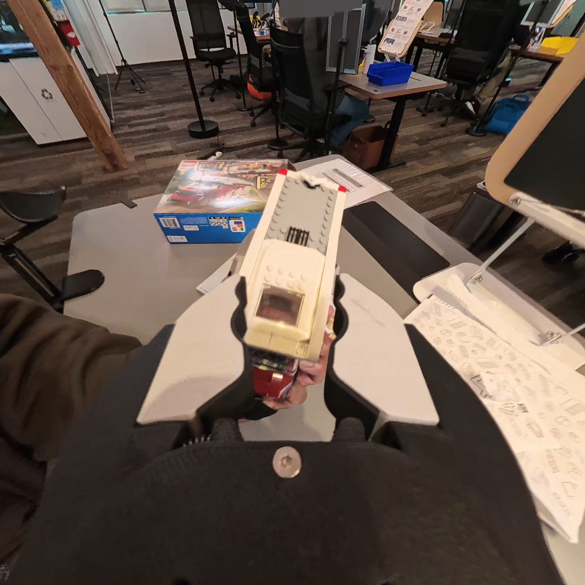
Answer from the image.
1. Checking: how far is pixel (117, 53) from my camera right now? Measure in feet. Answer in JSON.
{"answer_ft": 15.5}
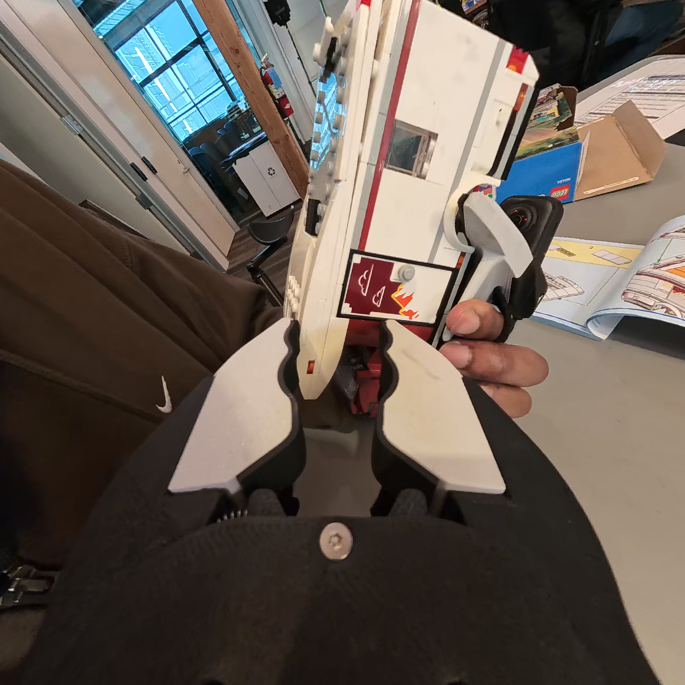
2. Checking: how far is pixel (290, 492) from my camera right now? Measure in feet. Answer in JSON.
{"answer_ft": 1.0}
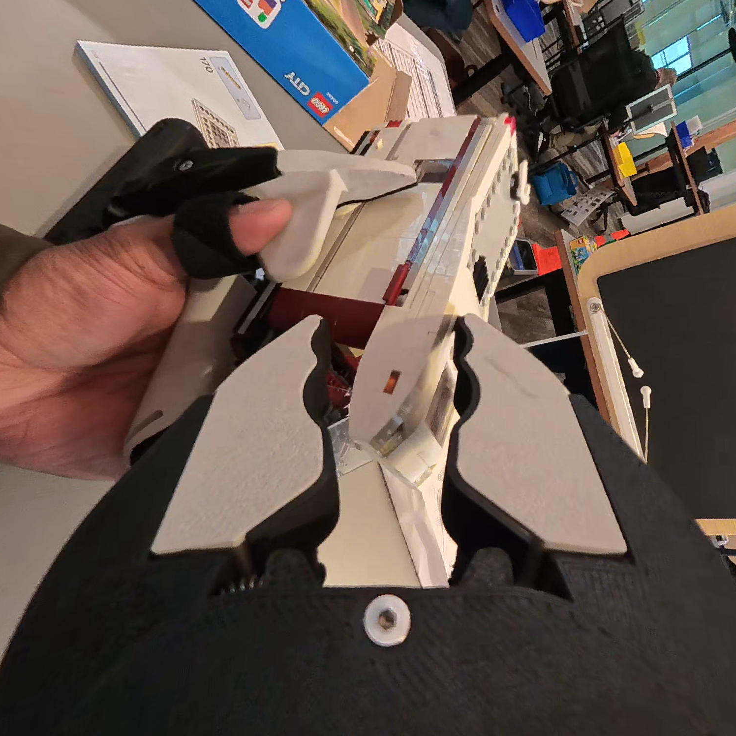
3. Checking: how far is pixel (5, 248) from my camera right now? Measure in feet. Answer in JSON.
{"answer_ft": 0.5}
